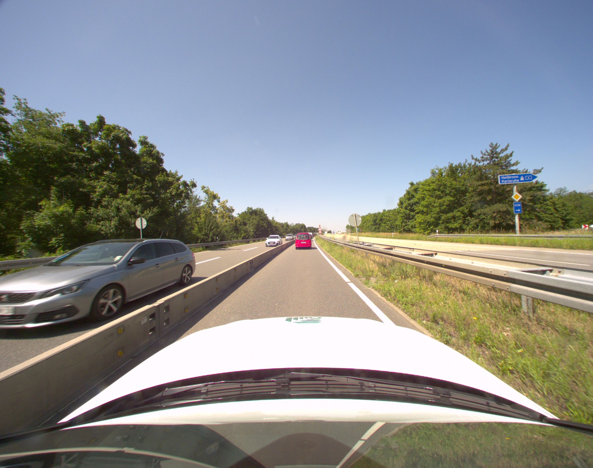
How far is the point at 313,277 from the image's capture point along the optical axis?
7.81 metres

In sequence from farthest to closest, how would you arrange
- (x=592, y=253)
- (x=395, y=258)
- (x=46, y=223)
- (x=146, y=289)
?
(x=46, y=223)
(x=592, y=253)
(x=395, y=258)
(x=146, y=289)

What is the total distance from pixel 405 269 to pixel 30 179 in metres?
29.9

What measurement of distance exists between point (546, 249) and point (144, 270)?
60.2ft

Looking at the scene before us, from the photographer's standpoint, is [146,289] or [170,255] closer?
[146,289]

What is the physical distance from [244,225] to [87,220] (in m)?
37.1

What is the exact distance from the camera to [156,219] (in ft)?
70.1

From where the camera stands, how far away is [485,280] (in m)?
3.43

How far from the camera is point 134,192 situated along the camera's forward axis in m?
18.5

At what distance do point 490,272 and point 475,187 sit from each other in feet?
111

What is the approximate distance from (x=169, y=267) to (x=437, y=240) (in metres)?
26.6

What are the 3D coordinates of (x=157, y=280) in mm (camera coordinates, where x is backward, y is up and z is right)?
(-5485, -1181, -3529)

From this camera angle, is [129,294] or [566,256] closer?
[129,294]

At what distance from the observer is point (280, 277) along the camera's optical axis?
26.0ft

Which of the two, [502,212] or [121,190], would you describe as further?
[502,212]

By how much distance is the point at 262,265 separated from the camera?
11.1m

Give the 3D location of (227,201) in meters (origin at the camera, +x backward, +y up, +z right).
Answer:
(-47.17, 6.62, -15.52)

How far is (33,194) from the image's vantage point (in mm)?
16623

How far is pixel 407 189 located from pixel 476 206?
1772 centimetres

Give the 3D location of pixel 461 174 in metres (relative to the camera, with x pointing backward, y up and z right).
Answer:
(-32.09, 8.25, 23.30)

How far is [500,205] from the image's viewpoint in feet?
88.8

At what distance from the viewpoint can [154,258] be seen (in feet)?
18.4

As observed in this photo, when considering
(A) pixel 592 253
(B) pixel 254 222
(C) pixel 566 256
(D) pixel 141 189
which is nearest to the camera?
(C) pixel 566 256
